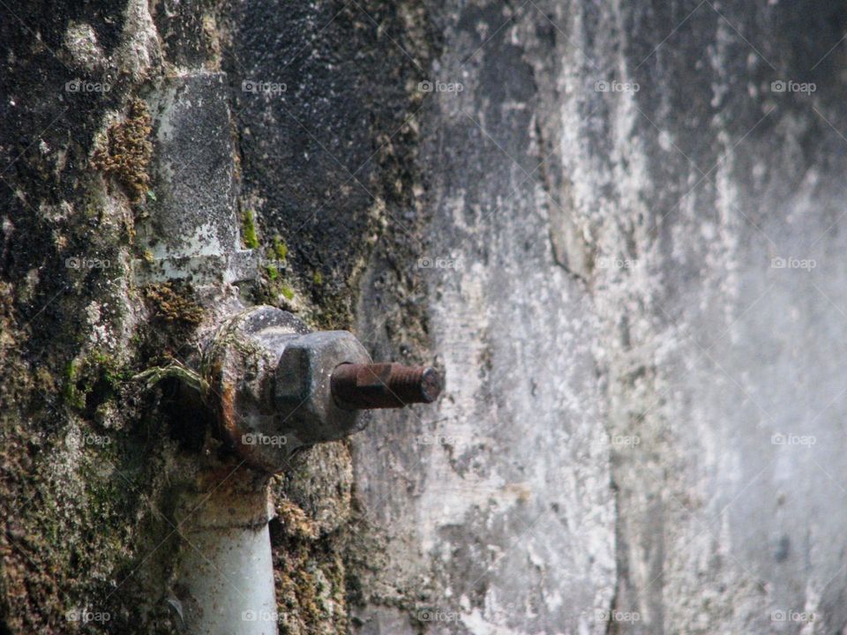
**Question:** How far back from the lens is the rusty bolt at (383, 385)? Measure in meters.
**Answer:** about 0.320 m

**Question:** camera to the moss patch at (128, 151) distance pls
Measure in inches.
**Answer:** about 13.0 in

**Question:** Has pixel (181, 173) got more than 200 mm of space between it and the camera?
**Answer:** yes

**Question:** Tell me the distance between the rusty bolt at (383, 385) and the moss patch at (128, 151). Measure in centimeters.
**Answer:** about 8.5 cm

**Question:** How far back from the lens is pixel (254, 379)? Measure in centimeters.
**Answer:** about 32.6 cm

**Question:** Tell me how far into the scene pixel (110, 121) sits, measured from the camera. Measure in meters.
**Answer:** about 0.329 m

